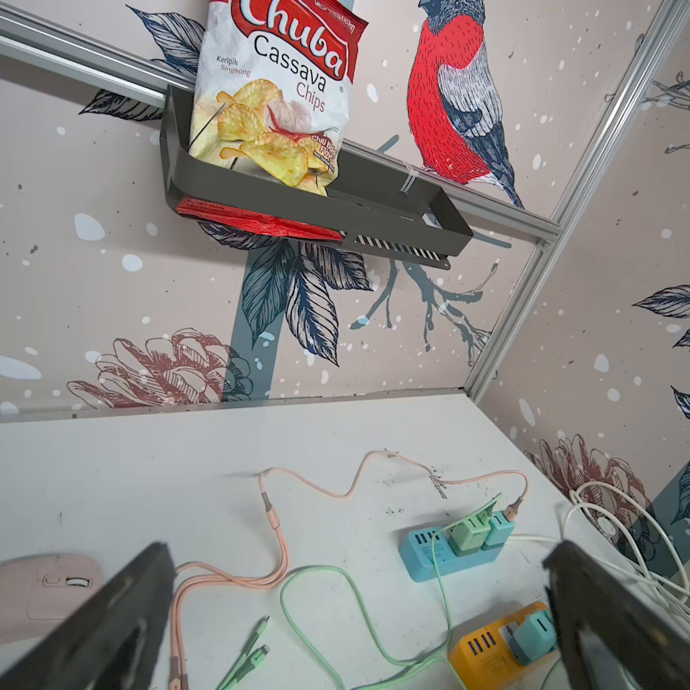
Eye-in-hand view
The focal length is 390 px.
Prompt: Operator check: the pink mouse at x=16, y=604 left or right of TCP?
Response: left

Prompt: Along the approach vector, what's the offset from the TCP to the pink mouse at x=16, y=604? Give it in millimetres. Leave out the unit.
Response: 132

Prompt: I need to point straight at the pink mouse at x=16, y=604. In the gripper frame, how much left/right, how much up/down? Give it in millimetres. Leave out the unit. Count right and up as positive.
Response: -284, -242

